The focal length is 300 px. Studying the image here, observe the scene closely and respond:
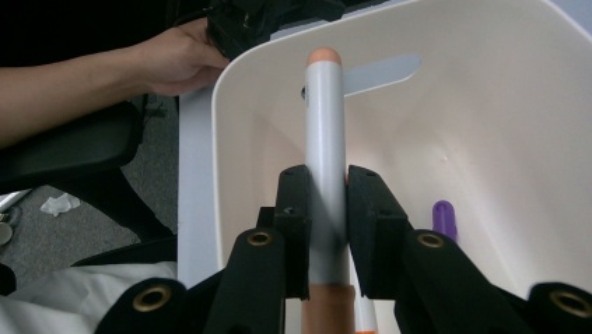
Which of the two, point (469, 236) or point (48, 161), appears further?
point (48, 161)

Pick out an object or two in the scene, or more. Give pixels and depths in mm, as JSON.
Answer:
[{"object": "white marker", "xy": [323, 147], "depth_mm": 110}, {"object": "purple marker", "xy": [442, 217], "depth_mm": 232}]

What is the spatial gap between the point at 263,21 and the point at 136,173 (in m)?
1.092

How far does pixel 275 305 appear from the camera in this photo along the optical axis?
0.053m

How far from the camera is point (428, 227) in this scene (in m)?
0.242

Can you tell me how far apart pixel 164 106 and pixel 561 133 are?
1360 millimetres

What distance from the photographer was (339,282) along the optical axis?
0.092 m

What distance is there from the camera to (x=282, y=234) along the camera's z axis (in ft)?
0.250

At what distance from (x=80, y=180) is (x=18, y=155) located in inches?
2.68

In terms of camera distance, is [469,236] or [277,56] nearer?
[277,56]

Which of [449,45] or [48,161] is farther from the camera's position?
[48,161]

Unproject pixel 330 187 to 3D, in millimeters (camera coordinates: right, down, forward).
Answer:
(12, 7, 103)

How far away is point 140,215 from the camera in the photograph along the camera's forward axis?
489 mm

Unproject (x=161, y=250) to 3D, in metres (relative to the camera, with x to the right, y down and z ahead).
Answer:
(-0.211, 0.132, 0.474)

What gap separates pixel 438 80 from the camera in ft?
0.712

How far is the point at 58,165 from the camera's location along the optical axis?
304mm

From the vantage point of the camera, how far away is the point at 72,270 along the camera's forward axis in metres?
0.395

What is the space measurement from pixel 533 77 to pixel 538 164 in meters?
0.054
